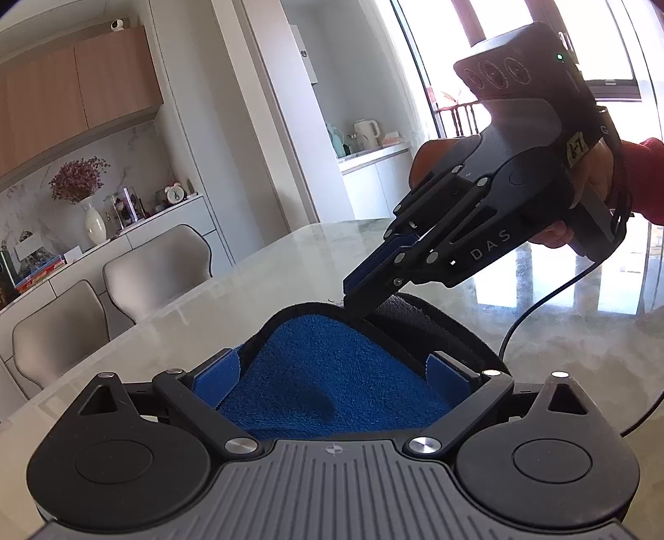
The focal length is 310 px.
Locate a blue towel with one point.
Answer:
(327,353)

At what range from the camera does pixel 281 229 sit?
5.471 feet

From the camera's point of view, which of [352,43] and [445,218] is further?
[352,43]

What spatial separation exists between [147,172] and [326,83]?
1555 millimetres

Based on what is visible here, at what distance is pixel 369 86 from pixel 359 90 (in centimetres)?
10.5

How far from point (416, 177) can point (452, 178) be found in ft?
2.777

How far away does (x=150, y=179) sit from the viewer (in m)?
1.448

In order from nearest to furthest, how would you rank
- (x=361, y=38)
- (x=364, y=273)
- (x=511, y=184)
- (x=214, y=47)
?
(x=511, y=184)
(x=364, y=273)
(x=214, y=47)
(x=361, y=38)

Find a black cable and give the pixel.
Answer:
(540, 299)

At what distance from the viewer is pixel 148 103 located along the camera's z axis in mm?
1182

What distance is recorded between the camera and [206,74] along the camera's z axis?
1.274 meters

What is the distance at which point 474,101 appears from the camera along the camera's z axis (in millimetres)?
1877

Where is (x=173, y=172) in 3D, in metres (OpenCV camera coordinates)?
(-0.868, -0.540, 1.505)

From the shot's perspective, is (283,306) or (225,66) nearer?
(283,306)

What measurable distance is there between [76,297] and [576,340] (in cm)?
129.0

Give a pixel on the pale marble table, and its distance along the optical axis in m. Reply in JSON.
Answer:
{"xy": [197, 303], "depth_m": 0.557}

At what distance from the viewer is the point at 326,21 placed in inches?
79.00

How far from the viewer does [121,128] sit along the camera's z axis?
126.3 cm

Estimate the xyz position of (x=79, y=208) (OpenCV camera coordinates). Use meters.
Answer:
(-1.279, -0.324, 1.179)

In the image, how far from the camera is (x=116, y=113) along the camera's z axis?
42.54 inches
